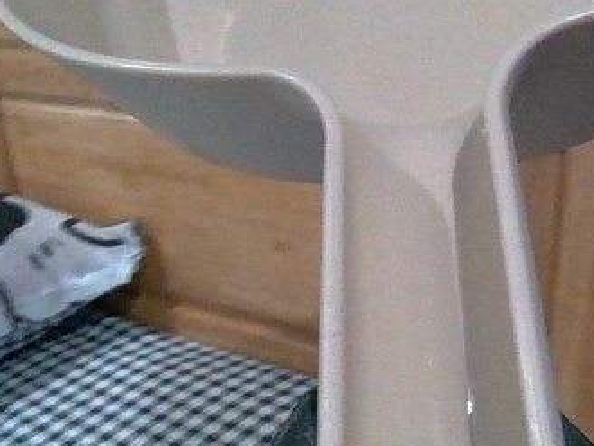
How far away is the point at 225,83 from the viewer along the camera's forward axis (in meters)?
0.12

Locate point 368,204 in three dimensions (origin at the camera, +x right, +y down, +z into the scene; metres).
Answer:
(0.011, -0.003, 0.110)

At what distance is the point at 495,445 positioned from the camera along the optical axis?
80mm

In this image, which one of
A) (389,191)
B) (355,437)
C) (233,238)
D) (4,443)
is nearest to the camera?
(355,437)

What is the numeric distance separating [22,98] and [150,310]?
263 mm

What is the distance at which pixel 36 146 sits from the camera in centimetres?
80.4

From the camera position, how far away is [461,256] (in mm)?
106

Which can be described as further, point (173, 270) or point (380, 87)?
point (173, 270)

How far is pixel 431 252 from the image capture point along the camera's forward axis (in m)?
0.11

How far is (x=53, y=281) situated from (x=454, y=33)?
629mm

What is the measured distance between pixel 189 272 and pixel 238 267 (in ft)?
0.20

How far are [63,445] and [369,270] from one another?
21.32 inches

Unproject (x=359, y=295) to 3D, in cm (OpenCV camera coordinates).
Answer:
(0.8, 1.0, 9.6)

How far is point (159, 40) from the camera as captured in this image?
0.22 m

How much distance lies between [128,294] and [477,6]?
0.70m

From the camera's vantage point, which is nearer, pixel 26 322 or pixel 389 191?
pixel 389 191

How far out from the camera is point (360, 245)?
10.3 centimetres

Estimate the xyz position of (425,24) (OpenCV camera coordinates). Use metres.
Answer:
(0.035, -0.053, 0.194)

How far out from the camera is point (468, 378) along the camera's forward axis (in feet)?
0.31

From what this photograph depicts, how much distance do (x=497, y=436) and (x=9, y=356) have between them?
70.7 cm

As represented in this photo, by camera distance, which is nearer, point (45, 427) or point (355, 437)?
point (355, 437)

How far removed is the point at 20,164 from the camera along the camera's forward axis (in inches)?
32.41

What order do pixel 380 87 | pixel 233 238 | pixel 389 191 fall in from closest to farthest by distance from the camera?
pixel 389 191 → pixel 380 87 → pixel 233 238
